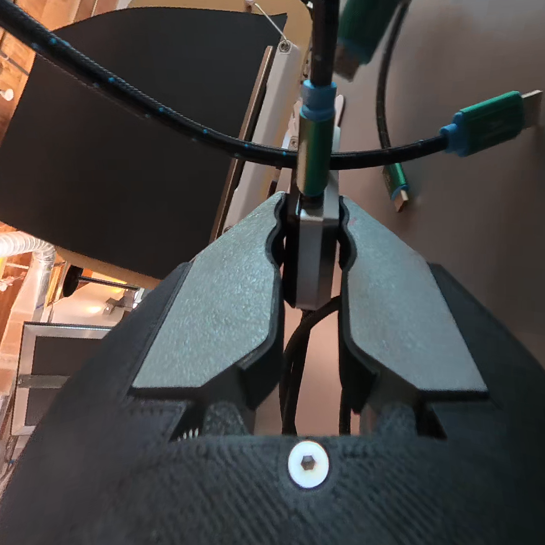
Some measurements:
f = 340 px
Prompt: How far is point <147, 218> from the switch near <313, 256>?
Response: Between point <147, 218> and the switch near <313, 256>, the distance is 0.288 m.

Prompt: Determine whether point <177, 41> or the switch near <313, 256> is closer to the camera.
Response: Of the two, point <177, 41> and the switch near <313, 256>, the one nearest the camera is the switch near <313, 256>.

Prompt: Measure how far point <345, 48> and point <35, 310> are from each other.
Response: Point <35, 310> lies at a distance from point <345, 48> of about 6.035 m.

Prompt: How far does the camera sit from point <147, 218>?
Response: Looking through the camera, point <147, 218> is about 0.358 m away.

Prompt: Depth to point <35, 310>, please.
Response: Relative to the camera, point <35, 310> sits at a depth of 5.195 m.

Prompt: What is the direct line distance between point <177, 41> and point <262, 169>?
Response: The direct distance between point <177, 41> and point <262, 169> works out to 0.184 m.

Prompt: Measure point <60, 11> to point <533, 101>, straight line.
Response: The real-world distance between point <60, 11> and point <533, 101> is approximately 6.144 m.

